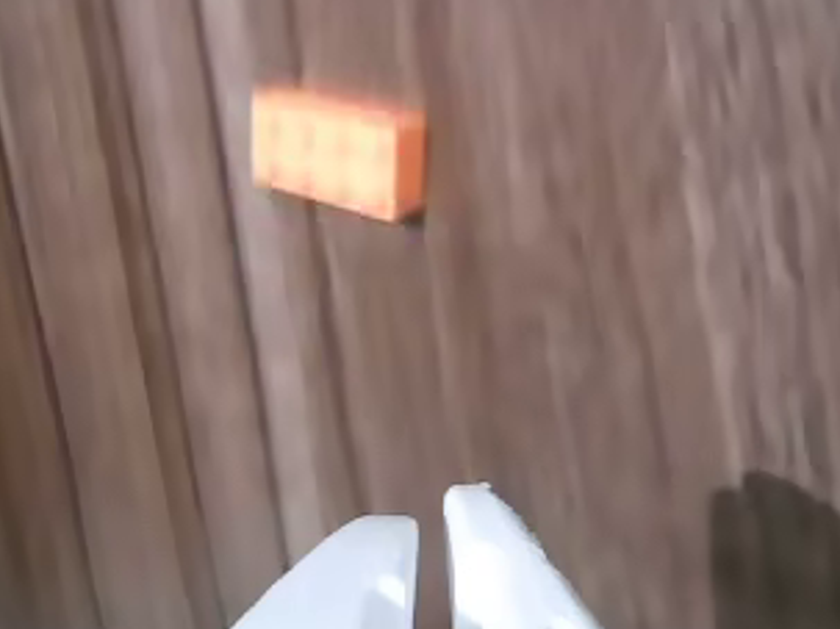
[INFO] the brick measured width: 1.9 cm
[INFO] the brick range from camera: 16.5 cm
